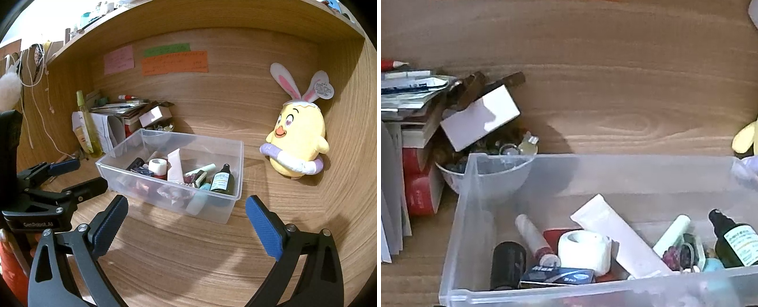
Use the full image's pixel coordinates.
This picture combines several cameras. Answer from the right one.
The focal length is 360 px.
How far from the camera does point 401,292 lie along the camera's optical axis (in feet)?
0.819

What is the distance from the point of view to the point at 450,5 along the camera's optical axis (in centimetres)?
35.2

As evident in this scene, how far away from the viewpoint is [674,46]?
0.409 m

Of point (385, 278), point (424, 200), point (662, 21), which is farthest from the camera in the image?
point (662, 21)

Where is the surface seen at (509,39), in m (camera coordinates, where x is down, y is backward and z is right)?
(-0.128, -0.378, -0.068)

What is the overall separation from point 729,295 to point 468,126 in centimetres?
26.7

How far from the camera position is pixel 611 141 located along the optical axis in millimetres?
447

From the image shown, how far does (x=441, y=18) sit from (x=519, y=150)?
0.174m

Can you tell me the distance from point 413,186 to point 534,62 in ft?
0.617

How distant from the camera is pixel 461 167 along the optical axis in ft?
1.080

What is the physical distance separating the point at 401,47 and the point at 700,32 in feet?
1.154

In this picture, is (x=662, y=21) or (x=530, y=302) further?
(x=662, y=21)

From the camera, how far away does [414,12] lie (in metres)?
0.345

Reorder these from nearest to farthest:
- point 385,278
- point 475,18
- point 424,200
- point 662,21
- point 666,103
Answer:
point 385,278
point 424,200
point 475,18
point 662,21
point 666,103

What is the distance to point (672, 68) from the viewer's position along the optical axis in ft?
1.382

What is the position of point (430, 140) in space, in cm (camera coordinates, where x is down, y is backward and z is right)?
(-1.6, -32.6, -13.4)

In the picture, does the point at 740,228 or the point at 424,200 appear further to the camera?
the point at 424,200

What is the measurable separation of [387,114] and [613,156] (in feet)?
0.637

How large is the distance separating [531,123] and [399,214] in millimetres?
189

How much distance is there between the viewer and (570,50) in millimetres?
395

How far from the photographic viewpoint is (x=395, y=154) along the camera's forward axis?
0.286 metres

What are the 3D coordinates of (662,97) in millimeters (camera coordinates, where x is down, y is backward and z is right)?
(-73, -435, 116)
